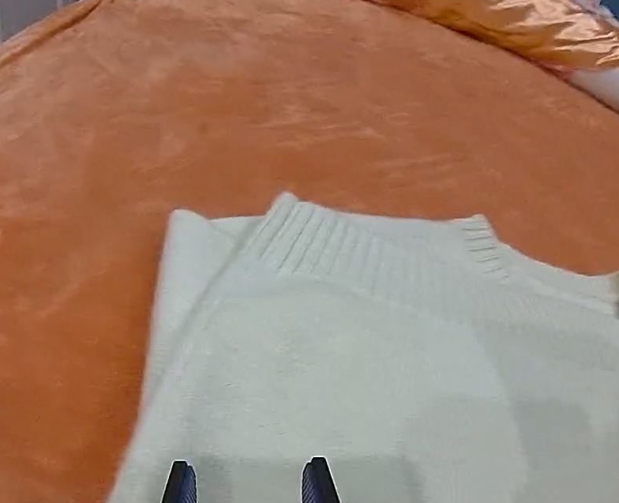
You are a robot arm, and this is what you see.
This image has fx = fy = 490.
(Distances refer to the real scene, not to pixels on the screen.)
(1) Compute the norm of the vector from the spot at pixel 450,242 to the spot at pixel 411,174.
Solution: 9.7 cm
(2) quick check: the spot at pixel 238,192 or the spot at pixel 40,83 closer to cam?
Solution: the spot at pixel 238,192
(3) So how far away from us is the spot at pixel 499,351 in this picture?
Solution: 22.7 cm
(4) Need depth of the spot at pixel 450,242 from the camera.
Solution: 31.2 cm
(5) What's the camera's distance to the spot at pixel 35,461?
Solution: 15.8 cm
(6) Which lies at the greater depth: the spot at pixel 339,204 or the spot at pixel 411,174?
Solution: the spot at pixel 411,174
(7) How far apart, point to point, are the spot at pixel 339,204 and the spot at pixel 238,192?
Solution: 6.8 cm
